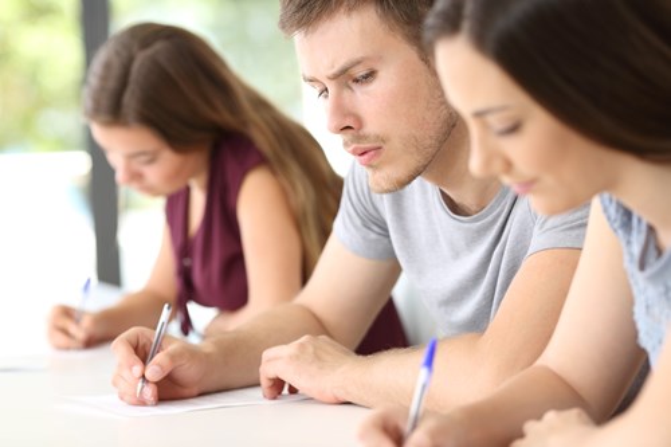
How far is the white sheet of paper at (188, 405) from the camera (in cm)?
207.9
